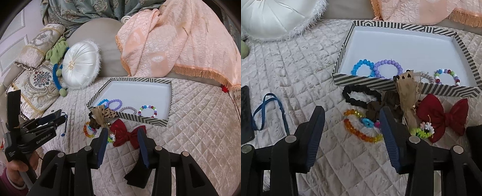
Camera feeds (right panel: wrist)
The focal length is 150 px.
the black scrunchie at <360, 94> z-depth (centimetres): 31
the surface at <412, 14> depth from viewpoint (centimetres): 45
nearest to cam (the quilted cream bedspread at <278, 71>|the surface at <318, 109>): surface at <318, 109>
camera depth of the surface at <352, 9> (centimetres): 52
the surface at <279, 51> depth estimate (centimetres): 40
